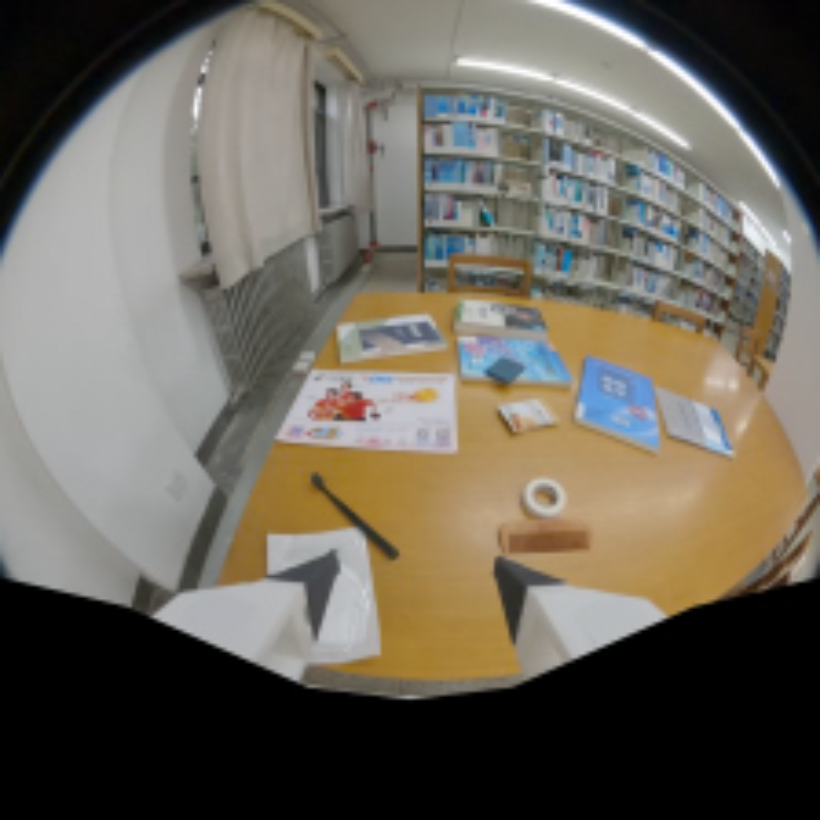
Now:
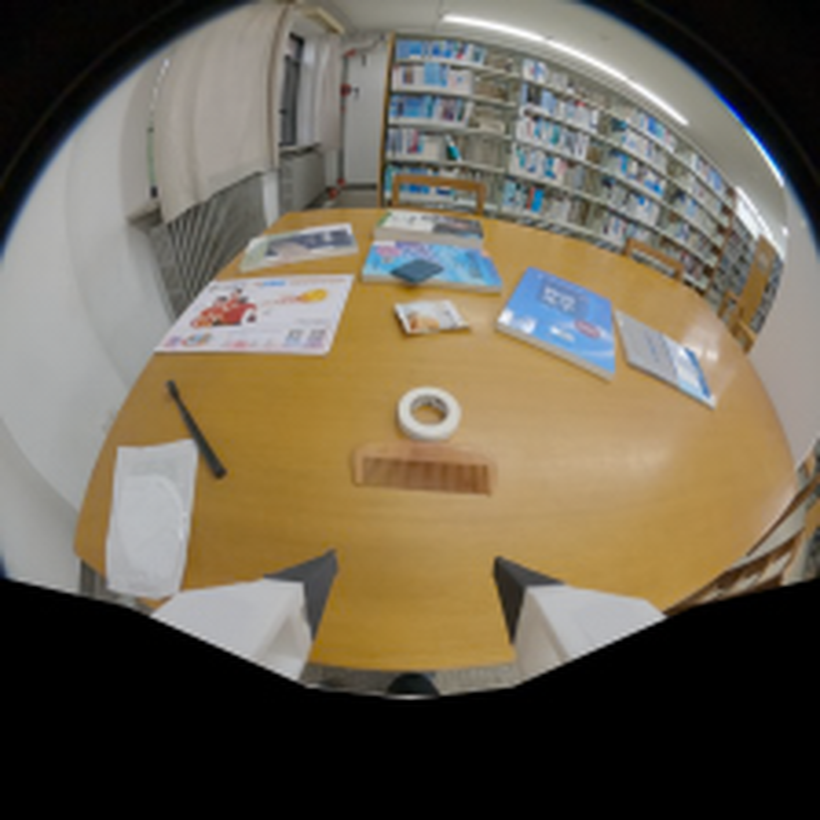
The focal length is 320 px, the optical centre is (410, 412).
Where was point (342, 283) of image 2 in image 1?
[446, 383]
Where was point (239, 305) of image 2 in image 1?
[356, 400]
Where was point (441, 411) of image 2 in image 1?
[552, 495]
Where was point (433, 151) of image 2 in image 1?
[468, 217]
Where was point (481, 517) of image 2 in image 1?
[587, 566]
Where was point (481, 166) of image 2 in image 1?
[512, 230]
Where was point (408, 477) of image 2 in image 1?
[538, 545]
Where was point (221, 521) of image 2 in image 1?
[404, 592]
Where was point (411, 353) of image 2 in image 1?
[520, 449]
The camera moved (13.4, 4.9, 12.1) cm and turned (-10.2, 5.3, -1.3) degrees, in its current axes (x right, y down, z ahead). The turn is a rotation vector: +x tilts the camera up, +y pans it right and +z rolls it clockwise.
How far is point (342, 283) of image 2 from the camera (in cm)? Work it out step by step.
Match in image 1: (446, 383)
Lens distortion: too large to triangulate
Depth ~ 52.2 cm
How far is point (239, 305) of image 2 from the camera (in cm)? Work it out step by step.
Match in image 1: (356, 400)
Lens distortion: too large to triangulate
Depth ~ 47.5 cm
